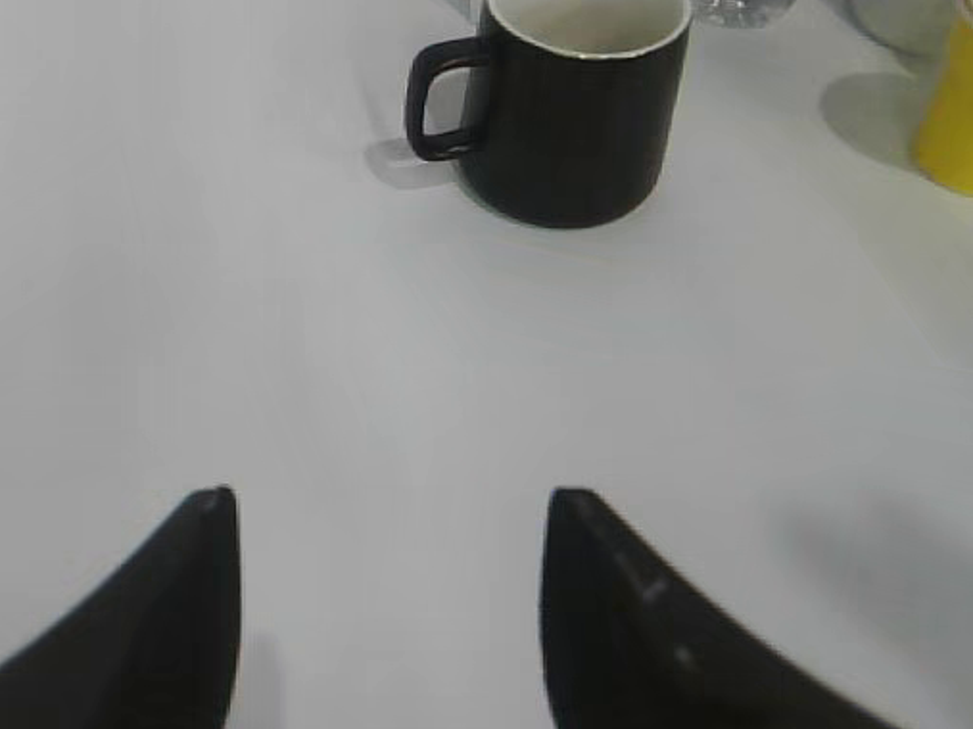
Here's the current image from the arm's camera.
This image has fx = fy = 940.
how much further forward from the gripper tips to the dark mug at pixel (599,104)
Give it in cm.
26.8 centimeters from the fingertips.
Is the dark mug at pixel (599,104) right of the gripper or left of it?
Right!
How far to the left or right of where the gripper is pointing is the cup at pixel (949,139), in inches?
Close to 9.8 inches right.
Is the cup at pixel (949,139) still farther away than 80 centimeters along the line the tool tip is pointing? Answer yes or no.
No
